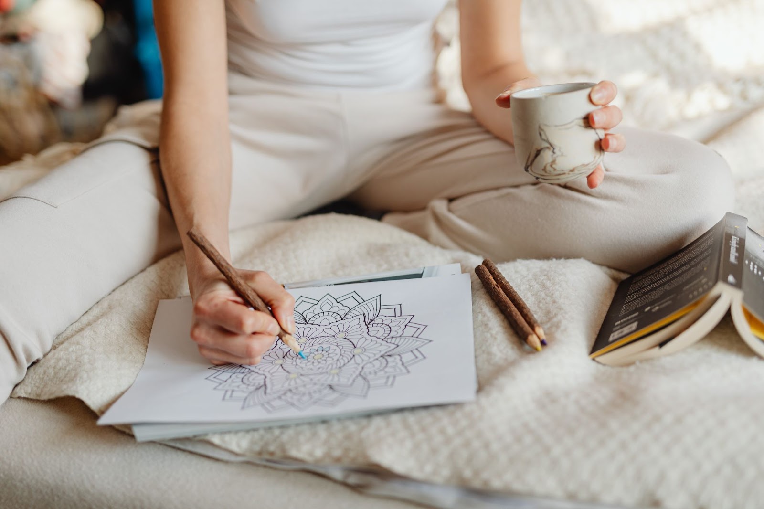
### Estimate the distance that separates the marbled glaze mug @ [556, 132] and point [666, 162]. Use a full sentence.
The distance separating the marbled glaze mug @ [556, 132] and point [666, 162] is roughly 192 millimeters.

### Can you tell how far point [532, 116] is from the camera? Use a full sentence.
The scene depth at point [532, 116] is 758 millimeters.

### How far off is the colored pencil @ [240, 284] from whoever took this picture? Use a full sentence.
The scene depth at the colored pencil @ [240, 284] is 746 millimeters.

